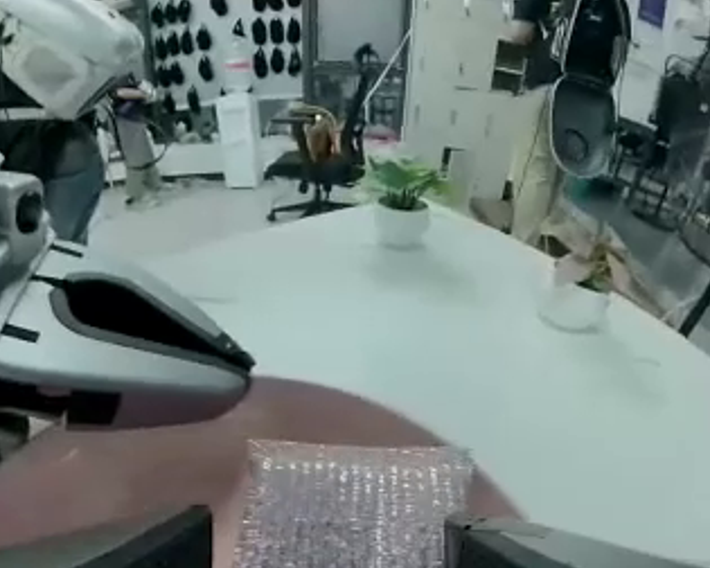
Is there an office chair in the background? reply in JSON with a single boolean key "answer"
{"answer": true}
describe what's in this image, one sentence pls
A robot's gripper camera looks over a white table with a reddish-brown area in front, holding a bubble-wrap-like sheet and two potted plants, with people and an office chair in the room behind.
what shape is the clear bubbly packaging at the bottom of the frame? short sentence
It looks roughly rectangular.
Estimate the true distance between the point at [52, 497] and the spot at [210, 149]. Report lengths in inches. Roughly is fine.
140 inches.
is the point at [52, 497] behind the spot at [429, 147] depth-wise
No.
